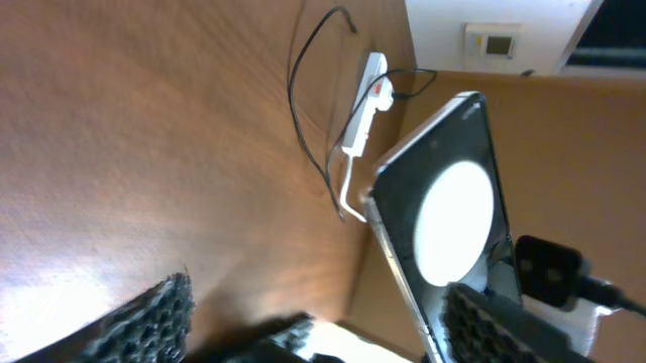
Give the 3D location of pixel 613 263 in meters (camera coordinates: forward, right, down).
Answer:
(0.748, 0.668, 0.188)

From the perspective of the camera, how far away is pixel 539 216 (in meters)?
0.825

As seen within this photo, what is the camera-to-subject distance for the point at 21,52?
180mm

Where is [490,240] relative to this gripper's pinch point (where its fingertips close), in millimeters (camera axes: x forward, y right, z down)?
(56, 78, -7)

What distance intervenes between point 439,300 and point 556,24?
830 millimetres

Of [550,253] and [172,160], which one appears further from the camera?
[172,160]

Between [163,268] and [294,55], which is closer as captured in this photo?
[163,268]

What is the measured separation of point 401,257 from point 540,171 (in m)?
0.909

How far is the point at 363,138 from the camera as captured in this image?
645 millimetres

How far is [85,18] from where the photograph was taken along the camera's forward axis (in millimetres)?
203

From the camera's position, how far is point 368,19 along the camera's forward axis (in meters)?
0.600

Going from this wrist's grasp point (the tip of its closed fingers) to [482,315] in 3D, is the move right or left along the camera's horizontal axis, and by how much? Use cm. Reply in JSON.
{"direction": "right", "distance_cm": 4.1}

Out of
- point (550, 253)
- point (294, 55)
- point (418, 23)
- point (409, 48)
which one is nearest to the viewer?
point (550, 253)

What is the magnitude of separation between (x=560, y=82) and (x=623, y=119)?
17.3cm

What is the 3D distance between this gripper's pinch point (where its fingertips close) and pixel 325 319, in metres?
0.739

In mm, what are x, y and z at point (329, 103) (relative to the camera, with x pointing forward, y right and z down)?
(535, 10, -129)

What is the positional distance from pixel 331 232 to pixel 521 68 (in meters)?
0.707

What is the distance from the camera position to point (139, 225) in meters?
0.270

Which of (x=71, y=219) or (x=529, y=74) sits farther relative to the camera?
(x=529, y=74)

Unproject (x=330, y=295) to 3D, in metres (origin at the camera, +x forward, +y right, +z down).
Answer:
(0.764, 0.016, 0.265)

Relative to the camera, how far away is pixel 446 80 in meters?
1.020

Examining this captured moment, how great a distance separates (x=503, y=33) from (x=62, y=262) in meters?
0.921

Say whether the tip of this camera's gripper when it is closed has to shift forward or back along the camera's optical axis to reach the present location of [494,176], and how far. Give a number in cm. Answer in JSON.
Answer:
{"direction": "forward", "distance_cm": 4.9}

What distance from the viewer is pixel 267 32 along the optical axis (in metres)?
0.361

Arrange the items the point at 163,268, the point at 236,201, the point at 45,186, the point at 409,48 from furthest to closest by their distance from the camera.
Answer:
the point at 409,48
the point at 236,201
the point at 163,268
the point at 45,186

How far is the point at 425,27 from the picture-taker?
836 millimetres

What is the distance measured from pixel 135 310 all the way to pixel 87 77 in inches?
7.95
